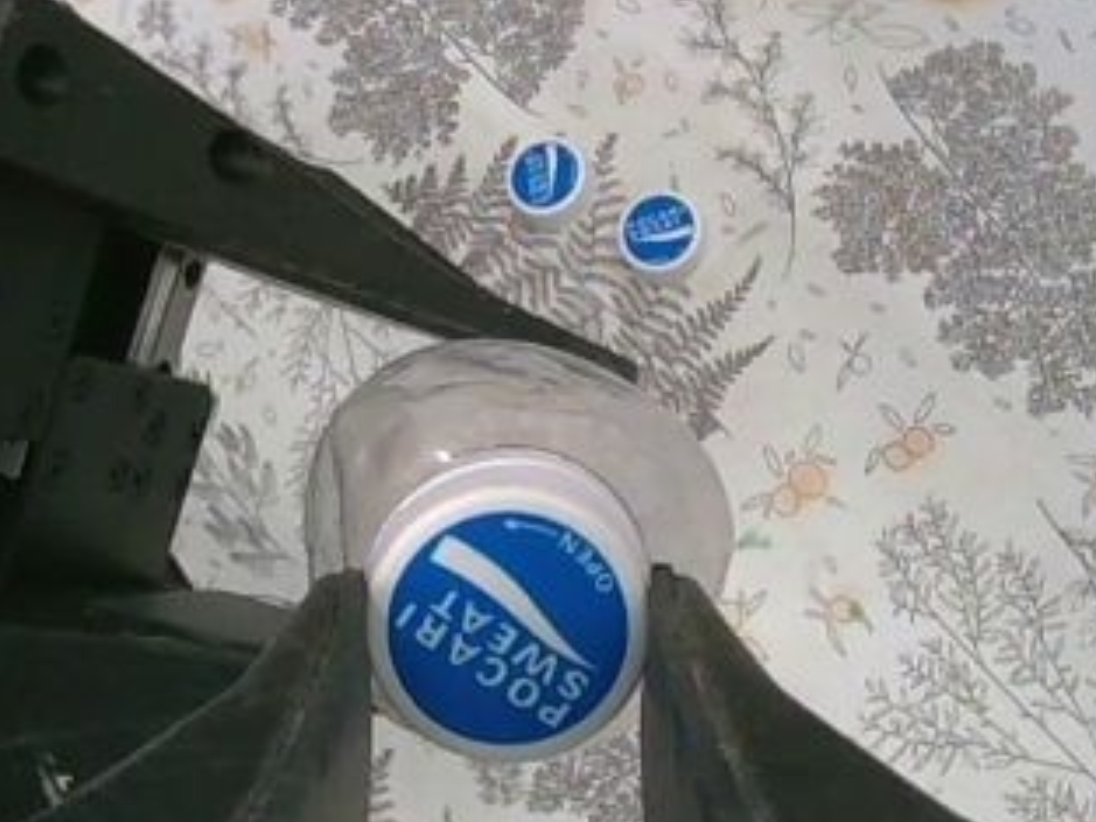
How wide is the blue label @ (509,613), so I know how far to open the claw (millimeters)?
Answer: 22 millimeters
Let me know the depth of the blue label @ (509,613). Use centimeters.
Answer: 13.5 centimeters
